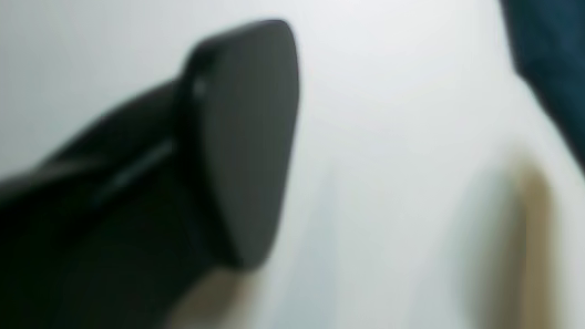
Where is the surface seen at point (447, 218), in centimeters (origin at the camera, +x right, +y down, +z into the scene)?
(3.8, 1.4, 14.7)

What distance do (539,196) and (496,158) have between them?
15mm

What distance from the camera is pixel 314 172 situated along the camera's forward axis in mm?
149

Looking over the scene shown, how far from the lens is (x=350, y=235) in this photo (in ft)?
0.486

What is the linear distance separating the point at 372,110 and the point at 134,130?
0.078 metres

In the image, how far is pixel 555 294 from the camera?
14.5 centimetres

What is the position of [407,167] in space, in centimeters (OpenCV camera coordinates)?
(2.8, 0.1, 14.9)

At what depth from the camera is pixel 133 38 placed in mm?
153

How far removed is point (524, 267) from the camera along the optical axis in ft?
0.477

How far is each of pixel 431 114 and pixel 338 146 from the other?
0.024m

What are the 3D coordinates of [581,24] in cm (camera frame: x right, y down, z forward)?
(7.6, -3.7, 14.5)

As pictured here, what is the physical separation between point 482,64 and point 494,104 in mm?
11

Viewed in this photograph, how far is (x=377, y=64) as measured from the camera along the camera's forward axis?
0.150 m

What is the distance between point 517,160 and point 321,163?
0.049 meters

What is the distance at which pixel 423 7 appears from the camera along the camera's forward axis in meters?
0.151

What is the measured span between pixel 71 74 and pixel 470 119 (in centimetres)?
9.3

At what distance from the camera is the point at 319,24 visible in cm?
15.1

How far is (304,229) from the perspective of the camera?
0.488 feet
